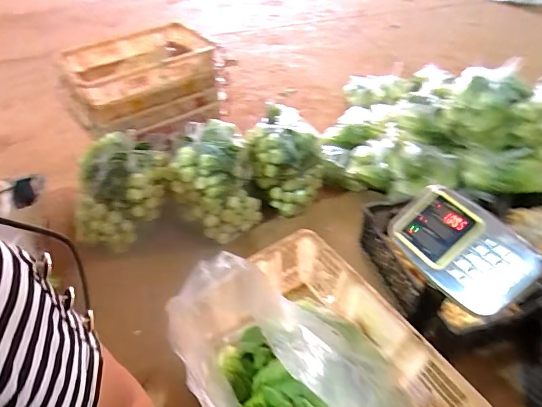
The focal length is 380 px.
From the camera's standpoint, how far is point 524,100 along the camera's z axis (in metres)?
1.560

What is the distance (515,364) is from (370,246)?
633 mm

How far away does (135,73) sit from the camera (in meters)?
1.685

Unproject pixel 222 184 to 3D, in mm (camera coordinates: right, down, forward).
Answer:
(-196, -75, 1531)

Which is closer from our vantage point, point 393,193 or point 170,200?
point 170,200

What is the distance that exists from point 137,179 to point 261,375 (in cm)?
100.6

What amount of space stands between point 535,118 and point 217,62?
55.67 inches

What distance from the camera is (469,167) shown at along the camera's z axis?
1670 mm

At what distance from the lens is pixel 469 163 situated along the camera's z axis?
1673mm

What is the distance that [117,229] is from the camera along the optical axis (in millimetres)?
1615

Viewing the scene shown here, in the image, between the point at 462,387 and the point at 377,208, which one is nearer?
the point at 462,387

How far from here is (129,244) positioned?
5.386ft

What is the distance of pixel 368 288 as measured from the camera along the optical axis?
737 millimetres

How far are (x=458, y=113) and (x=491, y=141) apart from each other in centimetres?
19.4

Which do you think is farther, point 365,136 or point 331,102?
point 331,102

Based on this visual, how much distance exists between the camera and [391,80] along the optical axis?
2412 mm

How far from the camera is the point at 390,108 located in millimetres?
2093

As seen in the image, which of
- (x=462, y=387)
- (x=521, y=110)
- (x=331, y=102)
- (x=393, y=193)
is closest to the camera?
(x=462, y=387)

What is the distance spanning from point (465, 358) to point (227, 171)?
3.682ft

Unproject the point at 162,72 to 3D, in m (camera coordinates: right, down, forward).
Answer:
(-0.492, -0.593, 1.713)

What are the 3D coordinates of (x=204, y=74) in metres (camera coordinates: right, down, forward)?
(-0.325, -0.627, 1.840)

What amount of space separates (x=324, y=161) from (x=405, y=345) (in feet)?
4.247

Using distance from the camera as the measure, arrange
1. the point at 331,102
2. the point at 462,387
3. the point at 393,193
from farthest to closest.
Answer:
the point at 331,102 > the point at 393,193 > the point at 462,387
